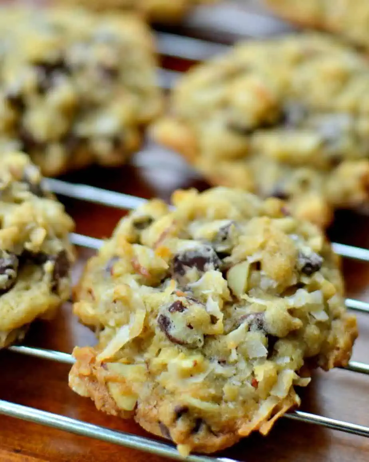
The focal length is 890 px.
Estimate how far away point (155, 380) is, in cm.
19.5
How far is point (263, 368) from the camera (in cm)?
19.4
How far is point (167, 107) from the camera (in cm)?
28.6
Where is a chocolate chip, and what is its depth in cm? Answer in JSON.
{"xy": [195, 260], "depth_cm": 20.7}
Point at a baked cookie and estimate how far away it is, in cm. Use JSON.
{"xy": [210, 317], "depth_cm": 19.8}
